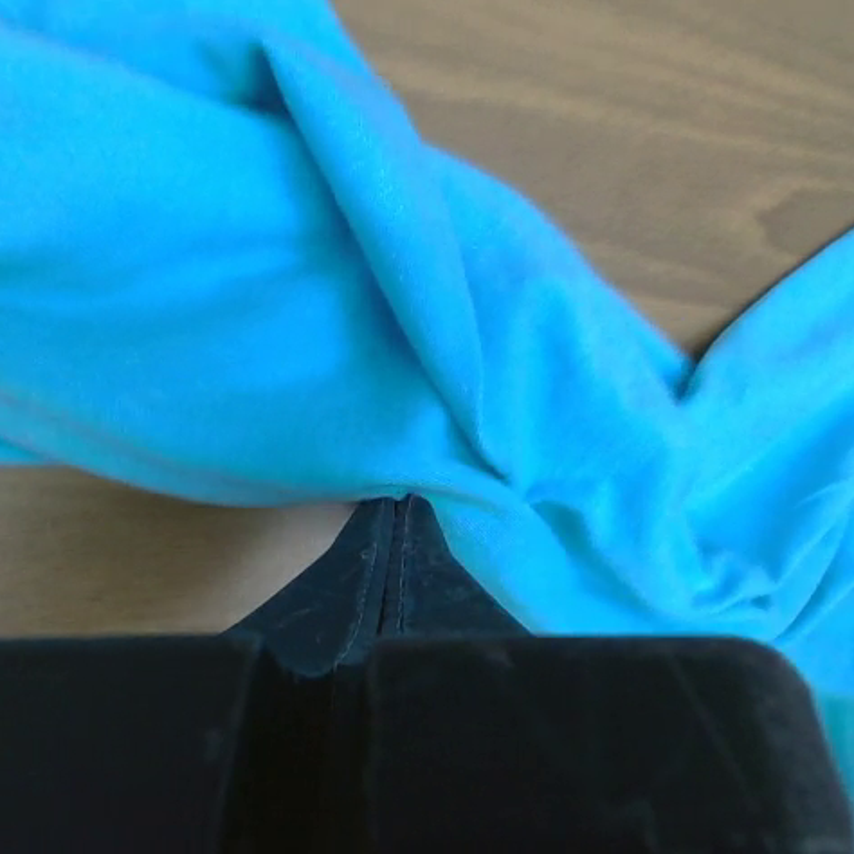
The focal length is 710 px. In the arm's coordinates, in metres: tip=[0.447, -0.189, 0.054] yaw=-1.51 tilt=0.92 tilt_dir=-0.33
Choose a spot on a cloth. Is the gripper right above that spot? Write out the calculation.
Cloth: at (163, 251)
Where the gripper would land: (365, 496)
Offset right in the image ~ -0.044 m
Offset up in the image ~ 0.054 m
Image right, in the arm's axes = (cos(yaw), sin(yaw)) = (cos(-1.51), sin(-1.51)) = (0.061, -0.998)
Image up, in the arm's axes = (-sin(yaw), cos(yaw)) = (0.998, 0.061)
Move = offset right * image right + offset up * image up = -0.044 * (0.061, -0.998) + 0.054 * (0.998, 0.061) = (0.051, 0.047) m
Goal = tip + move = (0.447, -0.189) + (0.051, 0.047) = (0.498, -0.142) m
Distance to move = sqrt(0.051**2 + 0.047**2) = 0.069 m
Lined up (within 0.02 m)? 0.069 >= 0.02, so no
